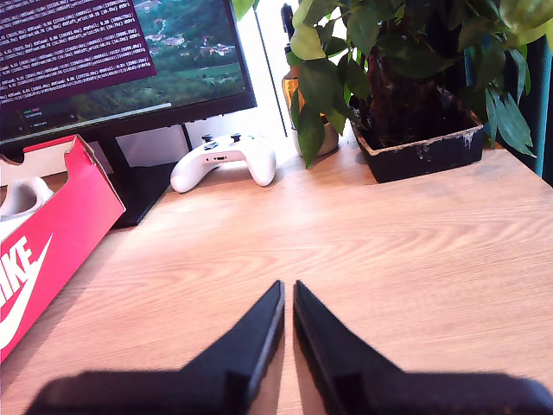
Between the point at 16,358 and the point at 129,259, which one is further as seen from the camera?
the point at 129,259

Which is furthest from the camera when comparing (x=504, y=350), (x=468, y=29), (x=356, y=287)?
(x=468, y=29)

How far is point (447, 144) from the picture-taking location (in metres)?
0.417

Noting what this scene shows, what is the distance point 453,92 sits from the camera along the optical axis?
49.4cm

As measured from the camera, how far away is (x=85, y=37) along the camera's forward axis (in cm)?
43.2

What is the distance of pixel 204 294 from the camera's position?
1.181 ft

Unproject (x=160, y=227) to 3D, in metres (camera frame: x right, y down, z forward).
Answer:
(-0.151, 0.025, 0.490)

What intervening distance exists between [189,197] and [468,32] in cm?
38.0

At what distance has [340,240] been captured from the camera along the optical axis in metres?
0.378

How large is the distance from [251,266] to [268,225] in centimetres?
6.9

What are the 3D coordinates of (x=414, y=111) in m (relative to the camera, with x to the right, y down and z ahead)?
(0.161, -0.116, 0.478)

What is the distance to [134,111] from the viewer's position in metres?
0.463

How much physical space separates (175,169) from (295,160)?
169 mm

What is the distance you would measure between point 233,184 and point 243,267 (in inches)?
7.45

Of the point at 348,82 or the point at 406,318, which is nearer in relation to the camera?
the point at 406,318

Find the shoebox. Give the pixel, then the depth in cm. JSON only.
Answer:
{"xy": [53, 233], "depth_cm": 40.2}

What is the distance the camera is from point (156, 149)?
66.1 cm

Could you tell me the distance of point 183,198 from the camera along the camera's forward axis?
1.799 ft
